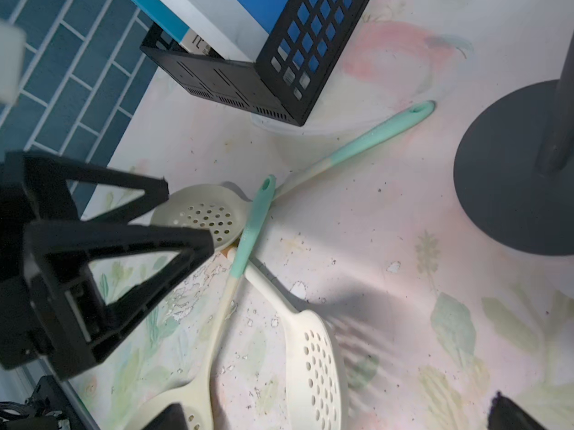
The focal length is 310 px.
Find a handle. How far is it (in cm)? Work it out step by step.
Position in the image: (418, 112)
Edge pixels: (281, 185), (434, 104)
Size in the image = √((434 − 281)² + (185 − 104)²) = 173 px
Physical size ≈ 17.9 cm
Depth = focal length × physical size ÷ size in the image = 310 × 17.9 ÷ 173 = 32.1 cm
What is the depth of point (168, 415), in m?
0.087
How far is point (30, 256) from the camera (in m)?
0.129
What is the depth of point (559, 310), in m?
0.216
